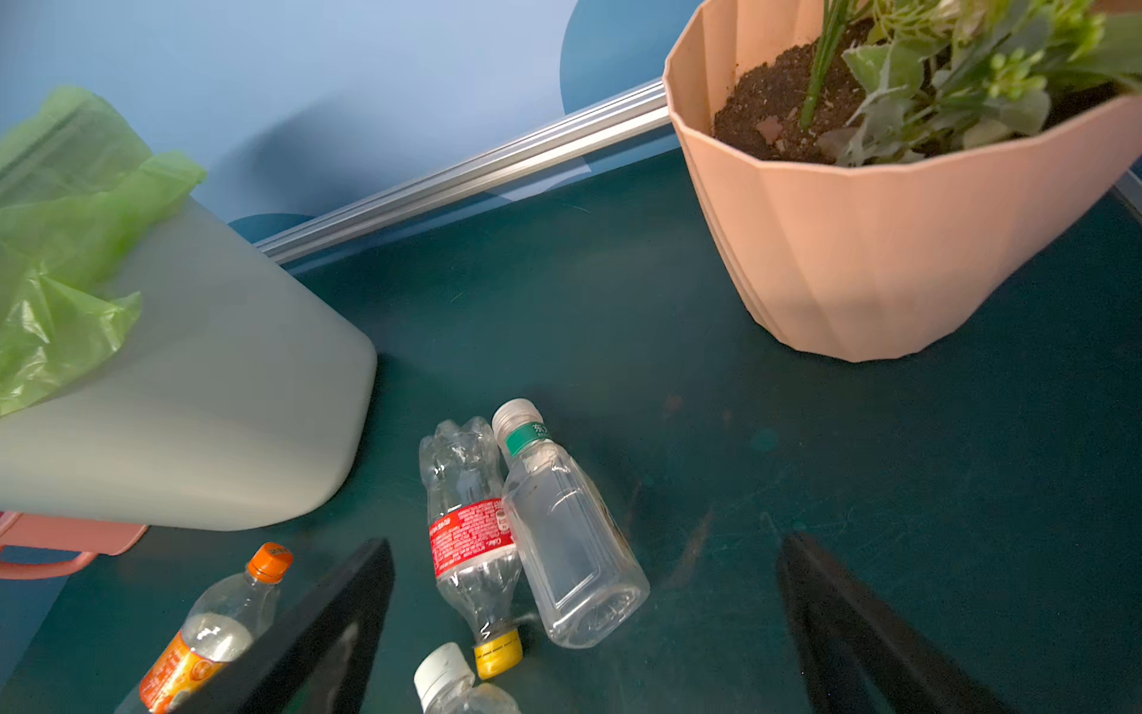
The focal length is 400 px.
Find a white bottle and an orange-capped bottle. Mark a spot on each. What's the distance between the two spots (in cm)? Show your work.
White bottle: at (580, 566), depth ≈ 22.8 cm
Orange-capped bottle: at (232, 613), depth ≈ 33.9 cm
Offset in the image plane ≈ 30.9 cm
Depth offset = 33.9 − 22.8 = 11.1 cm
Total distance = √(offset in the image plane² + depth offset²) = √(30.9² + 11.1²) = 32.8 cm
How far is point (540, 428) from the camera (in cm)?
31.7
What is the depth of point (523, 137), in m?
0.435
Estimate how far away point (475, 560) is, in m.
0.267
